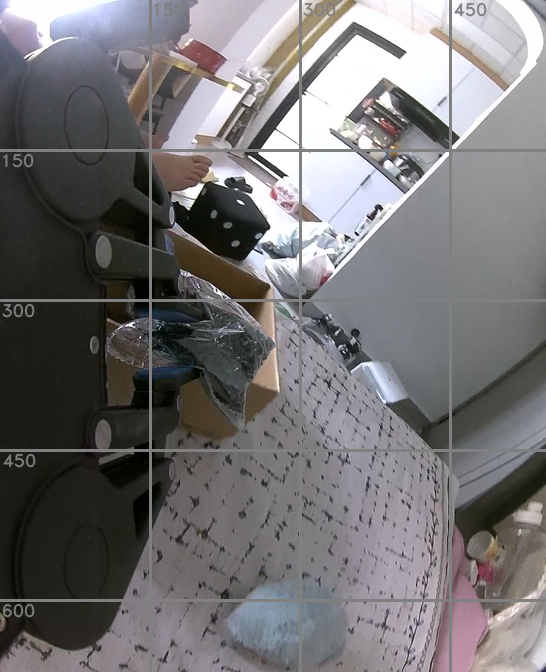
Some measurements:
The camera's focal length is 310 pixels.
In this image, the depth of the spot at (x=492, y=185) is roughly 85.9 cm.
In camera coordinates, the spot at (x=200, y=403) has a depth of 23.5 cm.
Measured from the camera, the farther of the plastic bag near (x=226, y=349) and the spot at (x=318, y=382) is the spot at (x=318, y=382).
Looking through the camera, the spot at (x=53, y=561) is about 3.4 cm away.
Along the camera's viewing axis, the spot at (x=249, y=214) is 123.6 cm out.
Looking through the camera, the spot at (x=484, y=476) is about 87.8 cm away.
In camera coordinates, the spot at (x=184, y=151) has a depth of 146.0 cm.
